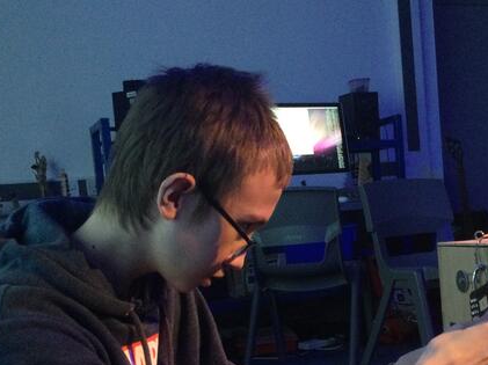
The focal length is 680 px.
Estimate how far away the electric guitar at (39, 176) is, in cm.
375.0
